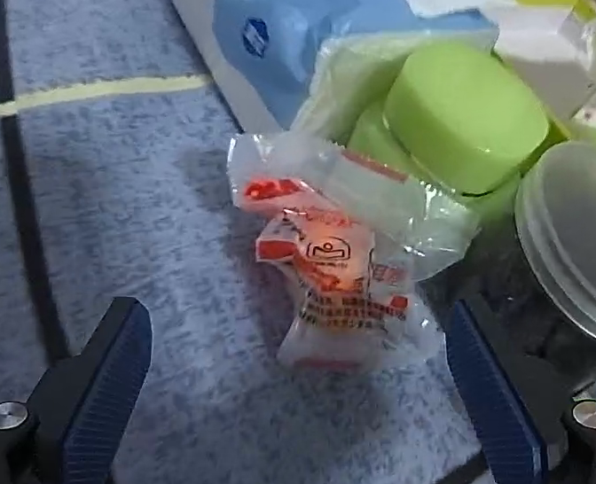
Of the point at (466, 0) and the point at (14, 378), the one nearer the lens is the point at (14, 378).
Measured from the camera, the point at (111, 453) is 9.0 centimeters away.
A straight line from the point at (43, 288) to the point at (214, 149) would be 7.7 centimeters long.
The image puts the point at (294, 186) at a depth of 15.4 centimeters.
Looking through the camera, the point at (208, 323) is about 15.3 centimeters away.
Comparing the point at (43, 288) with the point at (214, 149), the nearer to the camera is the point at (43, 288).
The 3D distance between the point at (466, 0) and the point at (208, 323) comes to 13.3 centimeters.
